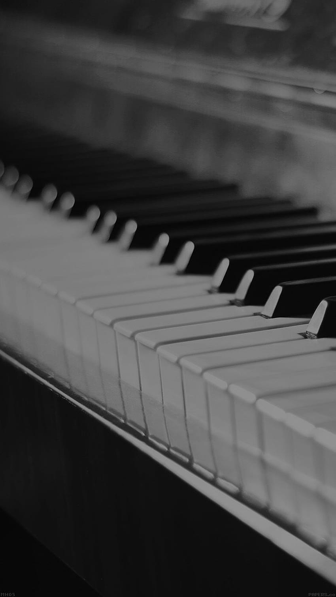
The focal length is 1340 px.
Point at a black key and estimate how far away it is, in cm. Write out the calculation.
Position in the image: (208, 221)
Endpoints: (120, 237), (316, 208)
Apparent span = sqrt((316 - 120)^2 + (237 - 208)^2) = 198 px
Real span: about 7.4 cm
Distance = focal length * real span / apparent span = 1340 * 7.4 / 198 = 50.1 cm
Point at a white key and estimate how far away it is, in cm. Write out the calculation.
Position in the image: (189, 334)
Endpoints: (134, 368), (304, 320)
Apparent span = sqrt((304 - 134)^2 + (368 - 320)^2) = 177 px
Real span: about 5.1 cm
Distance = focal length * real span / apparent span = 1340 * 5.1 / 177 = 38.6 cm
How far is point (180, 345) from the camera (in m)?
0.376
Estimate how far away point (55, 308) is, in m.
0.439
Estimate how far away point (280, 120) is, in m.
0.513
